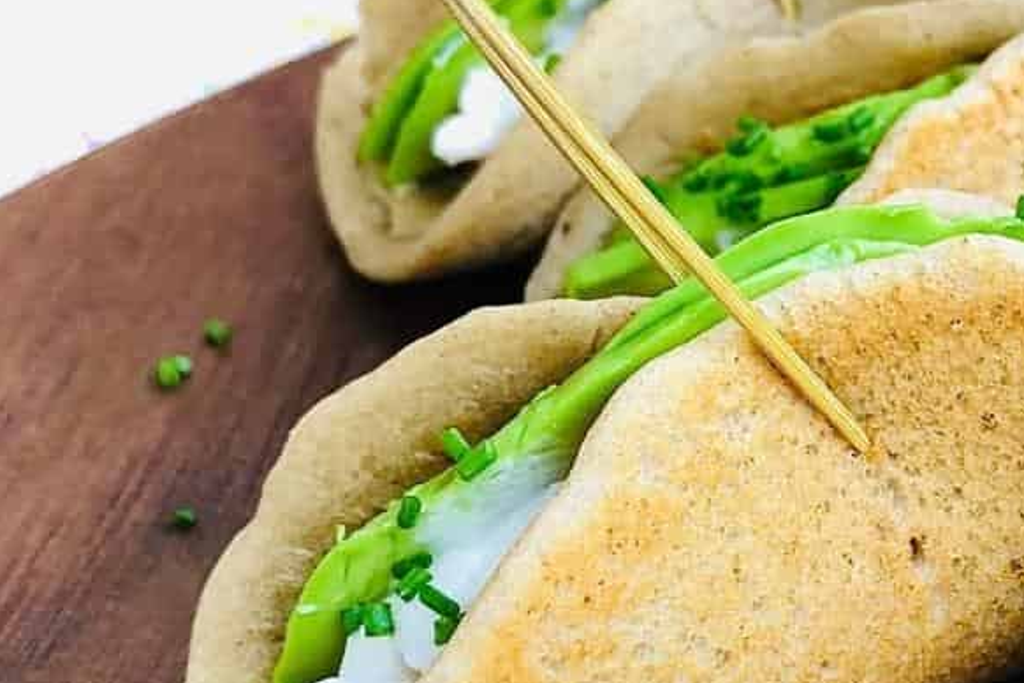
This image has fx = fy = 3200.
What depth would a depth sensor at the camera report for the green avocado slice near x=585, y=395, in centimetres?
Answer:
roughly 29.9 centimeters
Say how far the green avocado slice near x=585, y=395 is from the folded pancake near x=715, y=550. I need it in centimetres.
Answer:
roughly 2.0 centimeters
